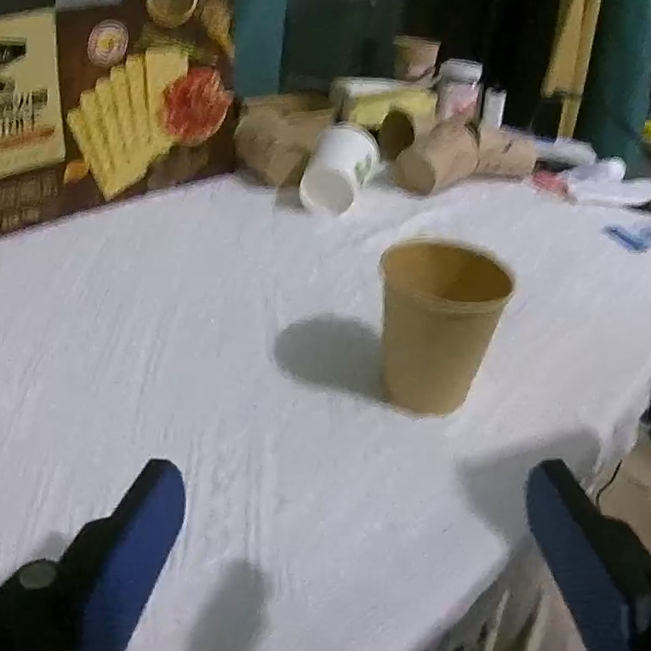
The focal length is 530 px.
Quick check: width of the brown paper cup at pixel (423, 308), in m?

0.058 m

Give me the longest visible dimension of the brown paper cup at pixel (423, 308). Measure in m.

0.097 m

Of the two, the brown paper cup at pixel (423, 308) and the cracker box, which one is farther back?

the cracker box

